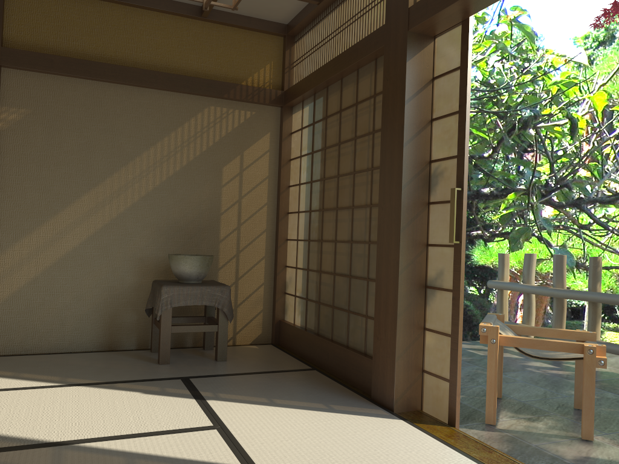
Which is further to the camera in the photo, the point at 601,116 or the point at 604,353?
the point at 601,116

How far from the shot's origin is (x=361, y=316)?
3.67 metres

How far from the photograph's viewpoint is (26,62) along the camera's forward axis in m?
4.16

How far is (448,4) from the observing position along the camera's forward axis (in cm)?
280

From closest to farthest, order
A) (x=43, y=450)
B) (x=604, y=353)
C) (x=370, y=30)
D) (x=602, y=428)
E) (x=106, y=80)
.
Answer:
(x=43, y=450)
(x=604, y=353)
(x=602, y=428)
(x=370, y=30)
(x=106, y=80)

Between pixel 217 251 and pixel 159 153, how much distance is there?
0.99 meters

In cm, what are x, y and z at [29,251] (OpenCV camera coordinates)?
(-221, 16, 423)

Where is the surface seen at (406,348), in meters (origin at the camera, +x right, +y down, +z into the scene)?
(0.57, 0.68, 3.14)

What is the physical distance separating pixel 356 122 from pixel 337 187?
1.72 feet

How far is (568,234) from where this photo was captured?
8.14m

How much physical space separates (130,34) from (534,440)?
4262 mm

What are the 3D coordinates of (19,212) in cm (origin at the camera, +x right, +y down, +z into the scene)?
(-227, -15, 420)

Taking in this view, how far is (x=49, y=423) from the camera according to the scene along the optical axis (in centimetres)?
270

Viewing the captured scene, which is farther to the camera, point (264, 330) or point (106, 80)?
point (264, 330)

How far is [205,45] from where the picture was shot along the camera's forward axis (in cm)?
479

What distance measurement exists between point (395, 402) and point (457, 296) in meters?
0.73

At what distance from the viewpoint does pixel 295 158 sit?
4.91 meters

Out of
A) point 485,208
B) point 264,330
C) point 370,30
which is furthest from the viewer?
point 485,208

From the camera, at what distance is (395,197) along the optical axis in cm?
318

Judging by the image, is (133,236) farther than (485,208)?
No

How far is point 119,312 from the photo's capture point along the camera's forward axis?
450cm

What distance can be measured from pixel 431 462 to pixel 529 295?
3.87 meters

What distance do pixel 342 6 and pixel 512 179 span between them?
17.9 ft
